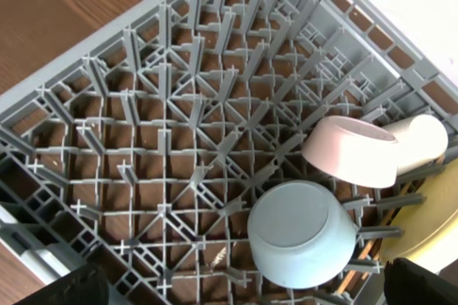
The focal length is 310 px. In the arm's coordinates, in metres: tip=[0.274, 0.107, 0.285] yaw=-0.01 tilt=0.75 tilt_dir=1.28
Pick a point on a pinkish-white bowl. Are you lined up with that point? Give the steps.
Pinkish-white bowl: at (353, 151)
Going straight down, the gripper lands at: (179, 256)
Offset right in the picture ≈ 0.172 m
Offset up in the picture ≈ 0.114 m
Picture right, in the arm's axes = (cos(yaw), sin(yaw)) = (cos(-0.01), sin(-0.01)) = (1.000, -0.010)
Picture up, in the arm's axes = (-sin(yaw), cos(yaw)) = (0.010, 1.000)
Move = offset right * picture right + offset up * picture up = 0.172 * (1.000, -0.010) + 0.114 * (0.010, 1.000) = (0.173, 0.112) m
Target = tip + move = (0.274, 0.107) + (0.173, 0.112) = (0.447, 0.219) m
Length of the move = sqrt(0.173^2 + 0.112^2) = 0.206 m
Lined up (within 0.02 m)? 0.206 >= 0.02, so no
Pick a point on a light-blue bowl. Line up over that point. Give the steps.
Light-blue bowl: at (301, 236)
Going straight down, the gripper lands at: (179, 256)
Offset right in the picture ≈ 0.109 m
Offset up in the picture ≈ 0.022 m
Picture right, in the arm's axes = (cos(yaw), sin(yaw)) = (cos(-0.01), sin(-0.01)) = (1.000, -0.010)
Picture up, in the arm's axes = (-sin(yaw), cos(yaw)) = (0.010, 1.000)
Move = offset right * picture right + offset up * picture up = 0.109 * (1.000, -0.010) + 0.022 * (0.010, 1.000) = (0.109, 0.021) m
Target = tip + move = (0.274, 0.107) + (0.109, 0.021) = (0.383, 0.128) m
Length of the move = sqrt(0.109^2 + 0.021^2) = 0.111 m
Already lined up (within 0.02 m)? 0.111 >= 0.02, so no
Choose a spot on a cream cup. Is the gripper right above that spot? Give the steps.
Cream cup: at (418, 141)
Going straight down, the gripper lands at: (179, 256)
Offset right in the picture ≈ 0.271 m
Offset up in the picture ≈ 0.139 m
Picture right, in the arm's axes = (cos(yaw), sin(yaw)) = (cos(-0.01), sin(-0.01)) = (1.000, -0.010)
Picture up, in the arm's axes = (-sin(yaw), cos(yaw)) = (0.010, 1.000)
Move = offset right * picture right + offset up * picture up = 0.271 * (1.000, -0.010) + 0.139 * (0.010, 1.000) = (0.272, 0.136) m
Target = tip + move = (0.274, 0.107) + (0.272, 0.136) = (0.546, 0.243) m
Length of the move = sqrt(0.272^2 + 0.136^2) = 0.304 m
Lined up (within 0.02 m)? 0.304 >= 0.02, so no
